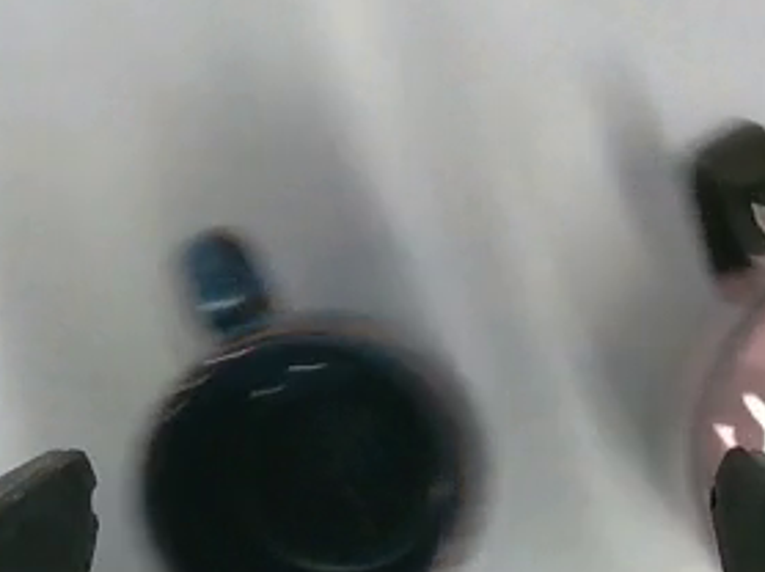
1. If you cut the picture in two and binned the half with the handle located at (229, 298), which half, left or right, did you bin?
Left.
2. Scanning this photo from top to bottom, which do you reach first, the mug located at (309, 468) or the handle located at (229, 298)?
The handle.
